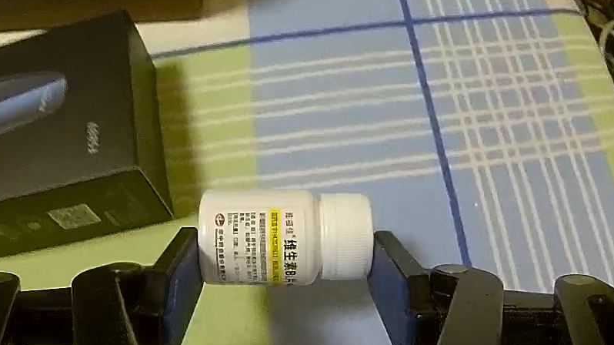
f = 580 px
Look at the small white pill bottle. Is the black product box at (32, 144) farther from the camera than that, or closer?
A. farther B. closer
A
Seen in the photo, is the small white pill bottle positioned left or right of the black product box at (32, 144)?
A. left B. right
B
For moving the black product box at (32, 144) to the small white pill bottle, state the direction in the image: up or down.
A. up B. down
B
